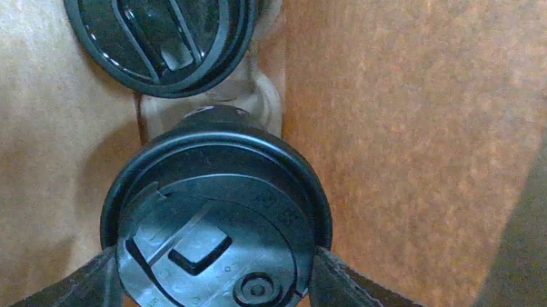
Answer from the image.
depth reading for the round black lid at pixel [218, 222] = 13.1 cm
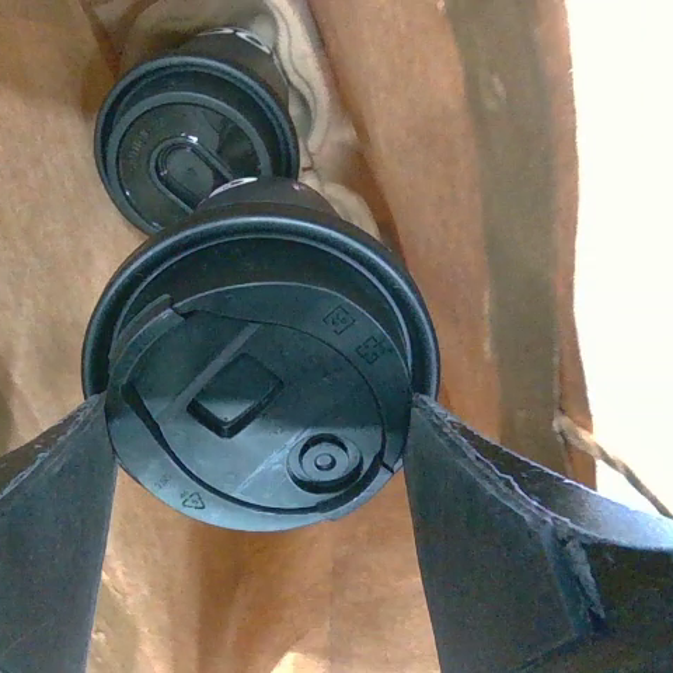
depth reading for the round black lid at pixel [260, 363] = 13.3 cm
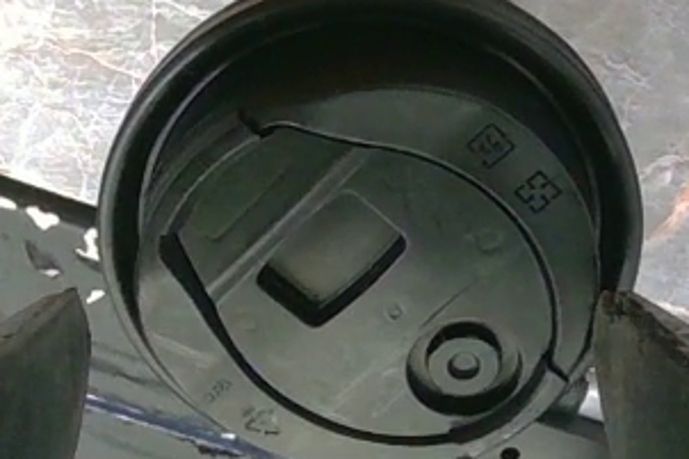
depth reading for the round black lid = 14.5 cm
